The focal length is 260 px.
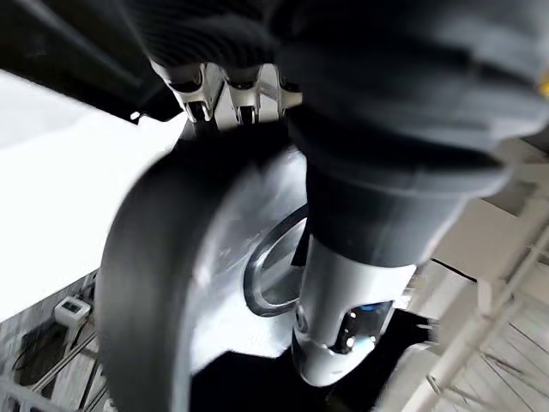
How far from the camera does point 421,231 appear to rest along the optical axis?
0.219 ft

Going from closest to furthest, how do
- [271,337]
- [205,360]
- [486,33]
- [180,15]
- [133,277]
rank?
[486,33]
[180,15]
[133,277]
[205,360]
[271,337]

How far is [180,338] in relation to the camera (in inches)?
3.39

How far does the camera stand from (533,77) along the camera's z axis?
49mm

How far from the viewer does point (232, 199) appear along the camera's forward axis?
8.8 centimetres

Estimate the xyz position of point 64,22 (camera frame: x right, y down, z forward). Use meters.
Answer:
(-0.153, -0.134, 0.177)

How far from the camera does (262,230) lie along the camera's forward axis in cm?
11.2

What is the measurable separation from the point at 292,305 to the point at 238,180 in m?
0.097

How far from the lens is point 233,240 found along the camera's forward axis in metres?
0.099

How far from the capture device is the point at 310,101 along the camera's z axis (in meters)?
0.062

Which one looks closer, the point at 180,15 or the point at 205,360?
the point at 180,15

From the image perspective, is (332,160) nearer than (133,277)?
Yes

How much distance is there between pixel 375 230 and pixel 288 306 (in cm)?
10.3

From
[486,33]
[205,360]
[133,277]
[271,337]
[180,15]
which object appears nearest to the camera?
[486,33]

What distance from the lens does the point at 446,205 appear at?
6.2 cm

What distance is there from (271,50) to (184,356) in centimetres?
10.0

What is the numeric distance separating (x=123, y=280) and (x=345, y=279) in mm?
75

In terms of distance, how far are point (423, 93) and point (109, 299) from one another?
0.111 meters

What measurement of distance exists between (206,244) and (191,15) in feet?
0.207

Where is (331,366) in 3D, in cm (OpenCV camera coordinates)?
(2.0, 6.3, 10.5)

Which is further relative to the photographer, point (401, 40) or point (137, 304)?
point (137, 304)

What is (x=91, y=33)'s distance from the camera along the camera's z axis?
0.625 ft

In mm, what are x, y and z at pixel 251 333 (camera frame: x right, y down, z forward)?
(-16, 64, 136)
